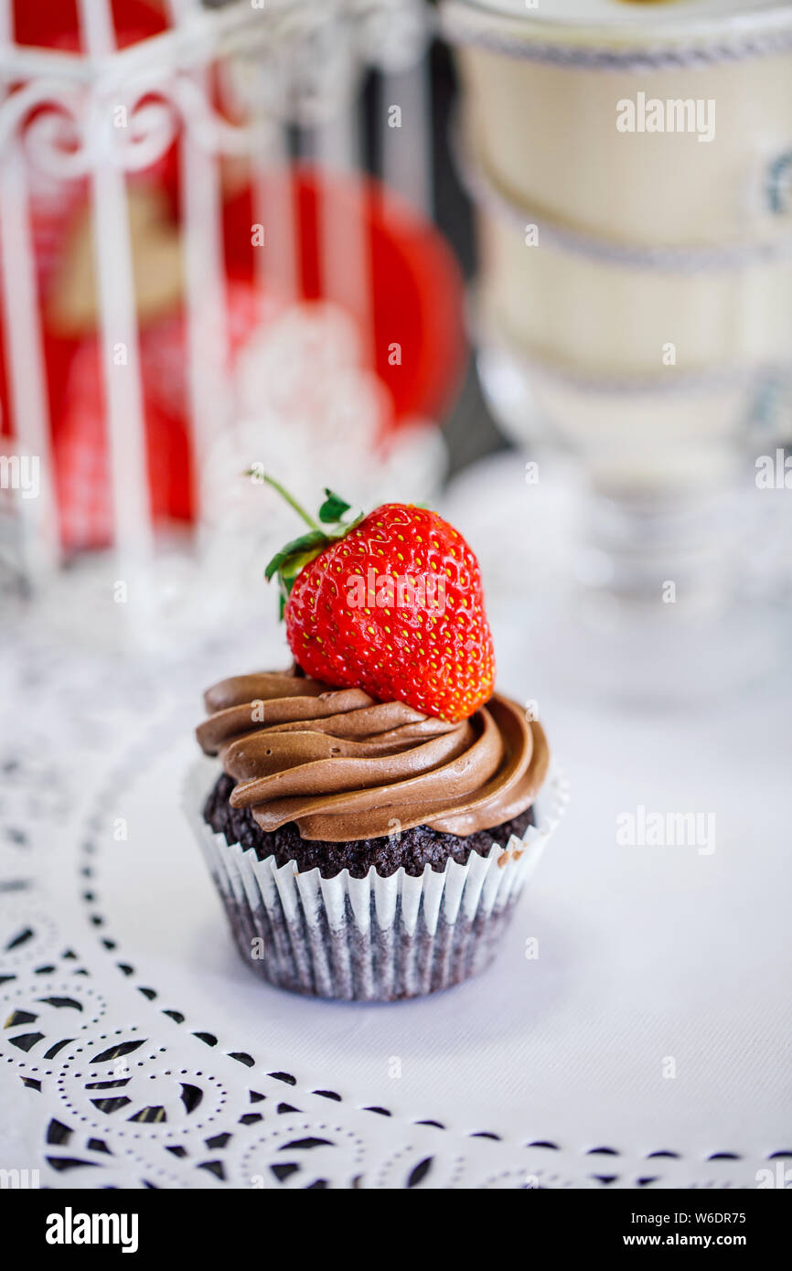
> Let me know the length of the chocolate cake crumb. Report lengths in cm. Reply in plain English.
Probably 5.8 centimetres.
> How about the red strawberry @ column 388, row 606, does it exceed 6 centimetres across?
nope
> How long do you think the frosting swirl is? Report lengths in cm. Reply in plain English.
Around 6.4 centimetres long.
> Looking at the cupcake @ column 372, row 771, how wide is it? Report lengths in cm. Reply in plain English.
I'd put it at 6.6 centimetres.
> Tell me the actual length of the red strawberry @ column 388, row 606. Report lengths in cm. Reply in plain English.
It comes to about 5.9 centimetres.
